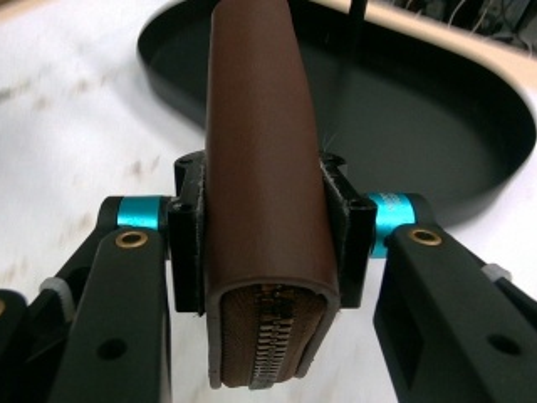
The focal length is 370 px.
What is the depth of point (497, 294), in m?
0.060
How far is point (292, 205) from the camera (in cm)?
8.3
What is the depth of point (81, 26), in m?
0.391
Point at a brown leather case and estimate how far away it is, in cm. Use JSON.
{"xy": [269, 261], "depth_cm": 7.4}
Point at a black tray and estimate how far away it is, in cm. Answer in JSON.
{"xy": [427, 123], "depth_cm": 25.2}
